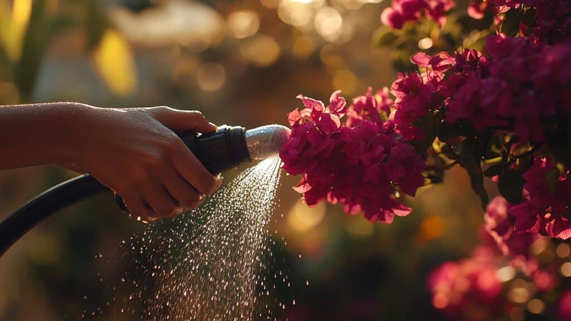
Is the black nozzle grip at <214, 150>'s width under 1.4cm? Nope
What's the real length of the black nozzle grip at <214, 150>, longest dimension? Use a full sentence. Physically, the black nozzle grip at <214, 150> is about 9.6cm in length.
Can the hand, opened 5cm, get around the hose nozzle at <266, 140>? Yep
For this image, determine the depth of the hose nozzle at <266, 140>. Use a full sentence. The hose nozzle at <266, 140> appears at a camera distance of 64.3cm.
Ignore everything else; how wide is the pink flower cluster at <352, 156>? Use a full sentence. The physical width of the pink flower cluster at <352, 156> comes out to 10.1cm.
